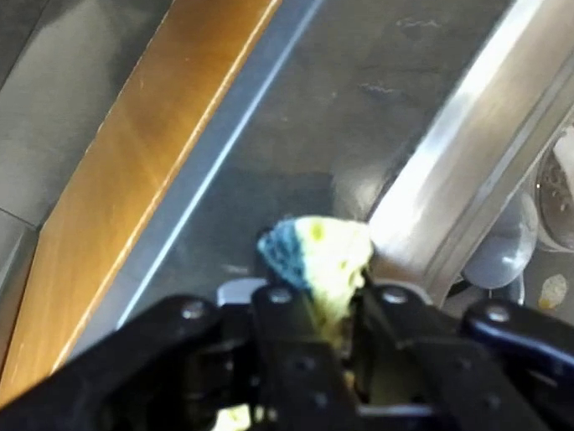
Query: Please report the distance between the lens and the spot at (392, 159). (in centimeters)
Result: approximately 17.9 centimeters
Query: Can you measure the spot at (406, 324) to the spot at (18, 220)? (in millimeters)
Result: approximately 971 millimeters
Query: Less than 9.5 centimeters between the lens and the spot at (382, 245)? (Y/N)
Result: N
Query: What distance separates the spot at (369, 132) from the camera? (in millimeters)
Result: approximately 175 millimeters
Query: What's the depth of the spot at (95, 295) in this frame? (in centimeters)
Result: approximately 35.3 centimeters
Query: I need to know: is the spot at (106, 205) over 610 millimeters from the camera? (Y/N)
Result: N
